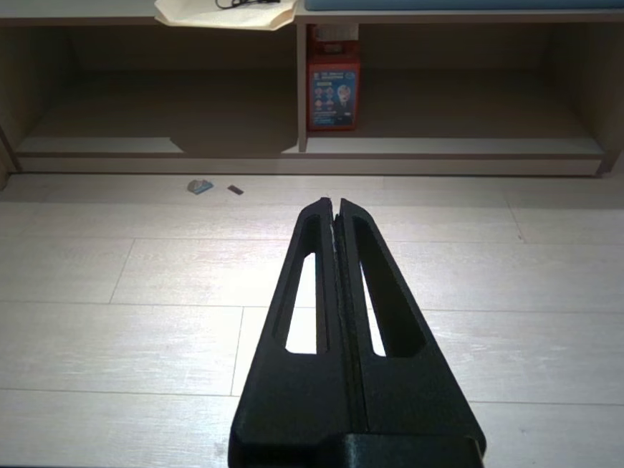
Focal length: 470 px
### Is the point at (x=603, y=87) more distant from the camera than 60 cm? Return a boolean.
True

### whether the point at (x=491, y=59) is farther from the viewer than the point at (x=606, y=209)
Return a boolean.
True

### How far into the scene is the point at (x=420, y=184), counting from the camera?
125.1 cm

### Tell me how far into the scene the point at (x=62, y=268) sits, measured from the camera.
103.5 cm

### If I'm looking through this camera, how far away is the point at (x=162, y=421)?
79.4 cm

